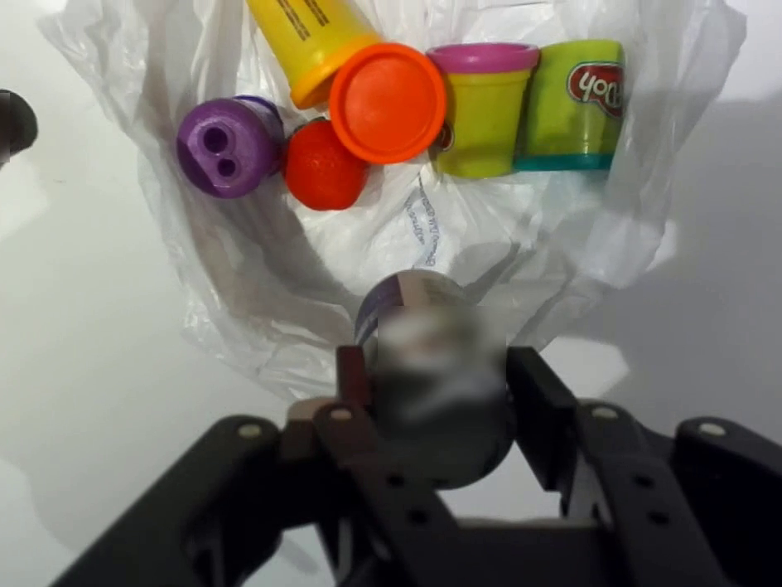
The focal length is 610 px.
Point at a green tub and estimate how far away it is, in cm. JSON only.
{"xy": [572, 104], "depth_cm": 26.7}
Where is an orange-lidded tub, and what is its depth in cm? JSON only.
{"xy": [387, 104], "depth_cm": 26.8}
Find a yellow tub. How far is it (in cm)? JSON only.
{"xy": [307, 37], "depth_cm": 26.9}
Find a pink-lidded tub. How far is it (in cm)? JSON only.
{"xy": [480, 115], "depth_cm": 27.2}
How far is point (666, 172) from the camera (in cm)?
25.4
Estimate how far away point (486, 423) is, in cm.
16.1
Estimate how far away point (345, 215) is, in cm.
33.7
